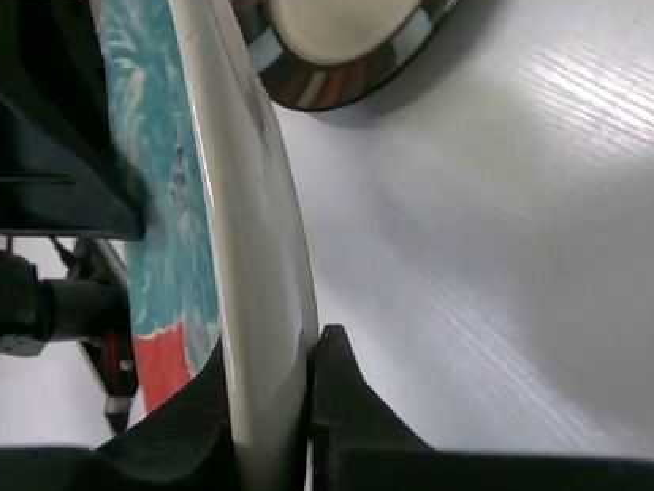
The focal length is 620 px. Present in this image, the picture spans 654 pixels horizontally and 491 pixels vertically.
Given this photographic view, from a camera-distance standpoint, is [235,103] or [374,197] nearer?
[235,103]

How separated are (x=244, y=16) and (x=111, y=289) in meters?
0.310

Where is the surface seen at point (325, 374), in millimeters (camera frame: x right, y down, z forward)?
(0, 22, 105)

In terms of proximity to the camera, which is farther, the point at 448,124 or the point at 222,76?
the point at 448,124

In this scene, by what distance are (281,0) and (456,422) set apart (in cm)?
30.3

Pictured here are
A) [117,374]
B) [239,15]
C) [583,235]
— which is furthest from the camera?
[117,374]

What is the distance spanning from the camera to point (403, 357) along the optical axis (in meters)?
0.358

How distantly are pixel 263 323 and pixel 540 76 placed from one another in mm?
255

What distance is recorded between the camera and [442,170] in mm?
343

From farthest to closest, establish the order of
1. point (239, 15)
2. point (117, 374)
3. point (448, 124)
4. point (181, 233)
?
point (117, 374), point (239, 15), point (448, 124), point (181, 233)

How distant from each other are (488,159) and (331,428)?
0.863 feet

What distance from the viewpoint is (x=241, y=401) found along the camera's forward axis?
8.9cm

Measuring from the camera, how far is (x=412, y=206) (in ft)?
1.170

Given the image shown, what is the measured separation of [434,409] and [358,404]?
0.862 feet

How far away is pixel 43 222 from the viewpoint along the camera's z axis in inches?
10.20

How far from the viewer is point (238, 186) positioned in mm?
95

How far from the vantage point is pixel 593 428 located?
10.94 inches

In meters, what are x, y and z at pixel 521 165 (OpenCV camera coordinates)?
(0.096, -0.039, 0.309)

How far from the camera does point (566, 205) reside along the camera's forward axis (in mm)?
291

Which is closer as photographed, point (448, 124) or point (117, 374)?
point (448, 124)

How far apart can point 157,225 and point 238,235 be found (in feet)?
0.470

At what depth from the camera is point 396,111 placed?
36.8cm

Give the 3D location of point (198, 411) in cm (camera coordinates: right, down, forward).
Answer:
(-1.9, 2.4, 8.9)
